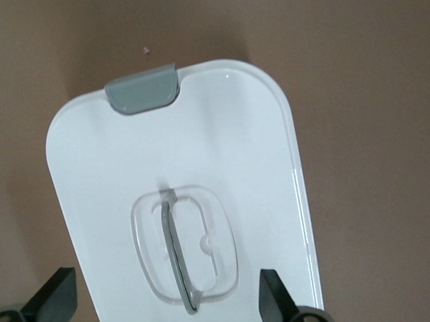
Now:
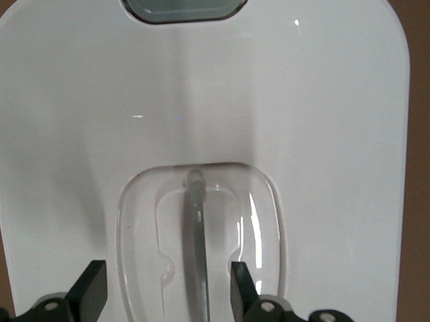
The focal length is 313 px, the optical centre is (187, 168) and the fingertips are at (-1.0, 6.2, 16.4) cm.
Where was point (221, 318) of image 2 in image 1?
[202, 276]
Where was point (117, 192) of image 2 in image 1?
[128, 210]
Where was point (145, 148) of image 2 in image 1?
[139, 184]
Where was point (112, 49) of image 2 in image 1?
[111, 132]
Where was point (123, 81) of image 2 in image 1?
[120, 148]
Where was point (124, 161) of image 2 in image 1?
[129, 192]
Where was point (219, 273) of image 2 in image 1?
[195, 251]
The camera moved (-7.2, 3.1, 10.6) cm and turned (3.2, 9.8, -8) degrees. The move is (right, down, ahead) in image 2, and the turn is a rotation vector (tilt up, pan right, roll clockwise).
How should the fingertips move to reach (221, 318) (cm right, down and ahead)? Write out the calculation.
Match in image 1: (202, 276)
Lens distortion: small
Without the rotation = (202, 276) rotated by (-3.2, -9.8, 8) degrees = (131, 295)
Disparity in x = 131 - 221 = -90 px
Pixels from centre = 131 - 187 = -56 px
Depth = (focal length × move right - pixels from centre × move ahead) / disparity = (313 × (-7.2) - (-56) × 10.6) / (-90) = (-2253.6 - (-593.6)) / (-90) = -1660 / (-90) = 18.4 cm
Right of the camera = (x - centre x) × depth / focal length = (221 - 187) × 18.4 / 313 = 2.0 cm
Down from the camera = (y - centre y) × depth / focal length = (318 - 168) × 18.4 / 313 = 8.8 cm
From the fingertips = (right, down, depth) - fingertips = (2.0, 8.8, 18.4) - (-1.0, 6.2, 16.4) = (3.0, 2.6, 2.0) cm
Would closing now pinch that exact spot? no
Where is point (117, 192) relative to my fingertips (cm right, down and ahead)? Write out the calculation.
Match in image 1: (128, 210)
Lens distortion: small
Without the rotation = (128, 210) rotated by (-3.2, -9.8, 8) degrees = (63, 217)
Disparity in x = 63 - 117 = -54 px
Pixels from centre = 63 - 187 = -124 px
Depth = (focal length × move right - pixels from centre × move ahead) / disparity = (313 × (-7.2) - (-124) × 10.6) / (-54) = (-2253.6 - (-1314.4)) / (-54) = -939.2 / (-54) = 17.4 cm
Right of the camera = (x - centre x) × depth / focal length = (117 - 187) × 17.4 / 313 = -3.9 cm
Down from the camera = (y - centre y) × depth / focal length = (192 - 168) × 17.4 / 313 = 1.3 cm
From the fingertips = (right, down, depth) - fingertips = (-3.9, 1.3, 17.4) - (-1.0, 6.2, 16.4) = (-2.9, -4.9, 1.0) cm
Would closing now pinch that exact spot? no
